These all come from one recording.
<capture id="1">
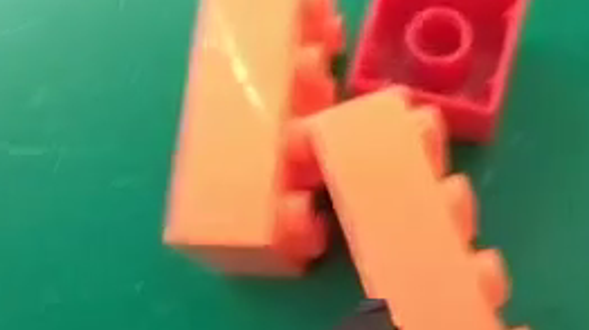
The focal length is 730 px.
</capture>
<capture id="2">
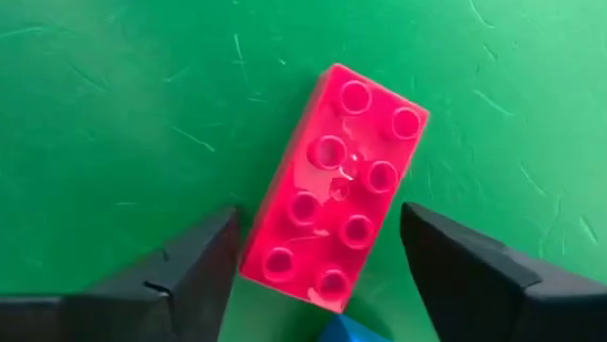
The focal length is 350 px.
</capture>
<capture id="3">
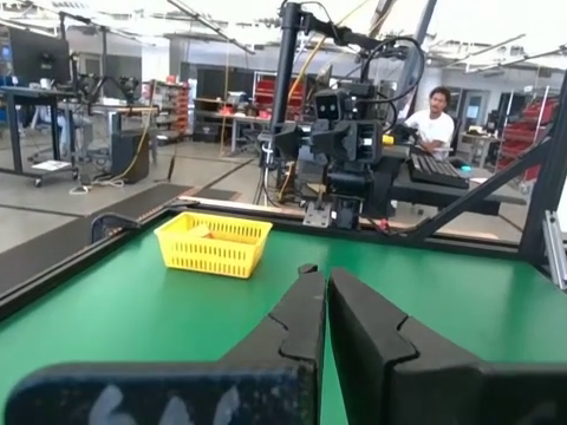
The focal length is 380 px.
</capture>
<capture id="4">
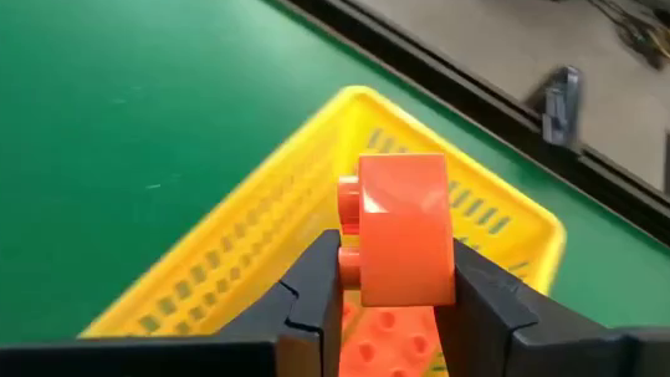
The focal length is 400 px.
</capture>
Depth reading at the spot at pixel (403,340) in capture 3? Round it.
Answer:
6 cm
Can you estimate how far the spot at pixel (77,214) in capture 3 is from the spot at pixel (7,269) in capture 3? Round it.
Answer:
77 cm
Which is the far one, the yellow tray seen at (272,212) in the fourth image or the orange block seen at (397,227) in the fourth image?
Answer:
the yellow tray
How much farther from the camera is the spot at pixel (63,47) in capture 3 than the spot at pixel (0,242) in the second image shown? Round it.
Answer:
401 cm
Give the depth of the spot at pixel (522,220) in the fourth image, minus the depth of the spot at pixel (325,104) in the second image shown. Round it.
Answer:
8 cm
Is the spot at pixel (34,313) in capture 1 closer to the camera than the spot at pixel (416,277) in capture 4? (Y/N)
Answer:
N
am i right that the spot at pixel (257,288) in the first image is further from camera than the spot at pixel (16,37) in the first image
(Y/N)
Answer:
N
